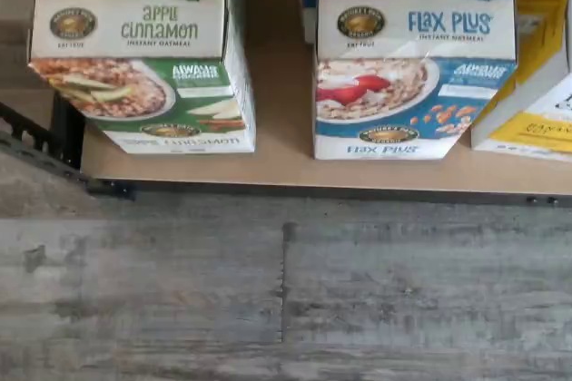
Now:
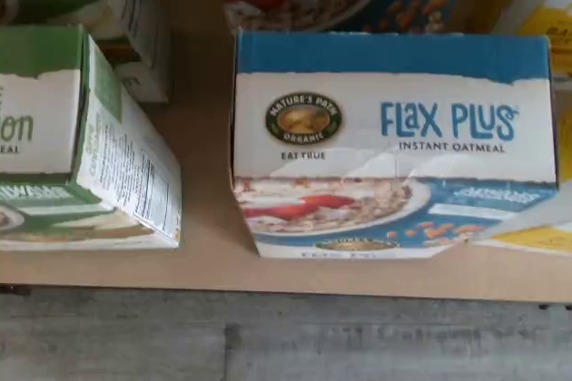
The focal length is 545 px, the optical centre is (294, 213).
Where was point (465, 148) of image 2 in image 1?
[459, 38]
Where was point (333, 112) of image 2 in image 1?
[379, 17]
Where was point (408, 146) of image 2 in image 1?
[425, 37]
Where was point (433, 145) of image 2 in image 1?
[440, 36]
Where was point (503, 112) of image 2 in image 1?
[483, 17]
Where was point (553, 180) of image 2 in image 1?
[513, 57]
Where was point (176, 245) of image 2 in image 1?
[252, 150]
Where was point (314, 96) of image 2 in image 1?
[367, 9]
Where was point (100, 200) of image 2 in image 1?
[230, 83]
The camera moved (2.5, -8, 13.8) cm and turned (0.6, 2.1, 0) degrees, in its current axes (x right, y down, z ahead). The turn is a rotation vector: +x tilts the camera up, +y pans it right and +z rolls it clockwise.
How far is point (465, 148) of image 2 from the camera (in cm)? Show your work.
Same point in image 1: (459, 38)
Lens distortion: small
With the camera's turn undone = (459, 38) rotated by (-0.6, -2.1, 0) degrees = (437, 46)
Shift in y = 46 - 148 = -102 px
Pixels from centre = 46 - 213 = -167 px
Depth = (focal length · move down - pixels from centre · move ahead) / shift = (545 · (-8) - (-167) · 13.8) / (-102) = (-4360 - (-2304.6)) / (-102) = -2055.4 / (-102) = 20.2 cm
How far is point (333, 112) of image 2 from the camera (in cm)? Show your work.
Same point in image 1: (379, 17)
Lens distortion: small
With the camera's turn undone = (379, 17) rotated by (-0.6, -2.1, 0) degrees = (358, 24)
Shift in y = 24 - 112 = -88 px
Pixels from centre = 24 - 213 = -189 px
Depth = (focal length · move down - pixels from centre · move ahead) / shift = (545 · (-8) - (-189) · 13.8) / (-88) = (-4360 - (-2608.2)) / (-88) = -1751.8 / (-88) = 19.9 cm
